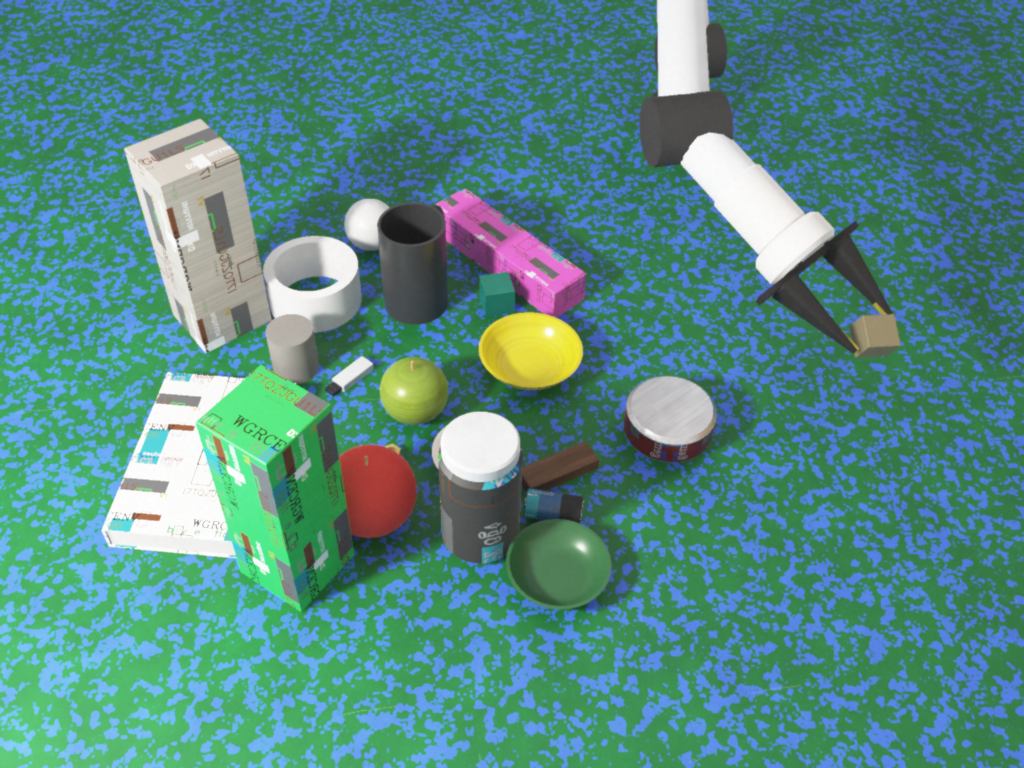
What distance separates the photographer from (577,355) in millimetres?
1064

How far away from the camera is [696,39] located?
1047 mm

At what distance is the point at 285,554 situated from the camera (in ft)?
2.714

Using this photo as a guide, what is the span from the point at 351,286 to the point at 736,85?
0.651 metres

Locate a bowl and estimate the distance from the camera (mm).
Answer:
(558,564), 923 mm

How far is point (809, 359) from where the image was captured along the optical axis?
109.9 cm

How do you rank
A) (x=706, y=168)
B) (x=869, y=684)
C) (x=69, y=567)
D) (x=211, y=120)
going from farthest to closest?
(x=211, y=120), (x=706, y=168), (x=69, y=567), (x=869, y=684)

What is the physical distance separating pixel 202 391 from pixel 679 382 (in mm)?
455

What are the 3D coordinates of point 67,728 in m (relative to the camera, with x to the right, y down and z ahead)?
(-0.340, 0.264, 0.819)

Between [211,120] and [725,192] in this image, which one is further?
[211,120]

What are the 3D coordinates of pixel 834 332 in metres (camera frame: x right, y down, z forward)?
(0.285, -0.046, 0.946)

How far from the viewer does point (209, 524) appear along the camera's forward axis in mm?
916

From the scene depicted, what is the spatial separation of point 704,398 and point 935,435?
231 mm

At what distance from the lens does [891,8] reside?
1586 mm

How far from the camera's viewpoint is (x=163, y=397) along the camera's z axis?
1011 mm

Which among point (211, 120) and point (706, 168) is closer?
point (706, 168)

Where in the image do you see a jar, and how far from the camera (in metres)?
(480, 486), 0.840 metres

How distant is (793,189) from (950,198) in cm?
18.7

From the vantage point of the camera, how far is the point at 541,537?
93.2cm
